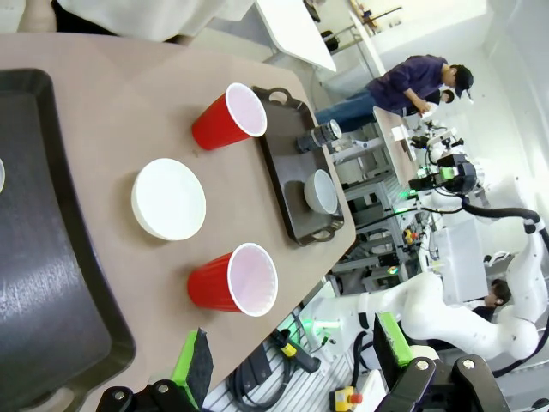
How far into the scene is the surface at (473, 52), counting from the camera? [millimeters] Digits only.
3128

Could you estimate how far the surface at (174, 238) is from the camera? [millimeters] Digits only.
383

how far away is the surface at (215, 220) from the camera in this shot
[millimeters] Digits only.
520

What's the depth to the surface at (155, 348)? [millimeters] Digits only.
365

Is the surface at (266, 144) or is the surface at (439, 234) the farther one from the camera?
surface at (439, 234)

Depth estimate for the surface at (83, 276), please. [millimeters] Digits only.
311

